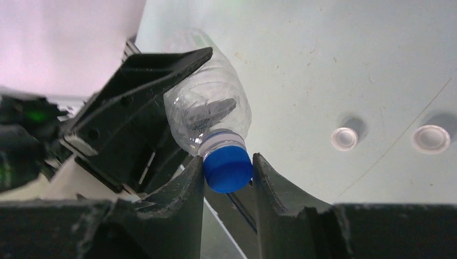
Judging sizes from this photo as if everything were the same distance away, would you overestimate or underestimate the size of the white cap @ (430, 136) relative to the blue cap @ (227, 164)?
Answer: underestimate
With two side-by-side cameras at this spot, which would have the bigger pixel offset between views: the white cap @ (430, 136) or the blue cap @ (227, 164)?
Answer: the blue cap
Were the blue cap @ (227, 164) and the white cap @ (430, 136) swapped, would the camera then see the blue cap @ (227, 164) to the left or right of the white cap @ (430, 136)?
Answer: right
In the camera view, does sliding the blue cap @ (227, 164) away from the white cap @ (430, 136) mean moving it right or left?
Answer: left
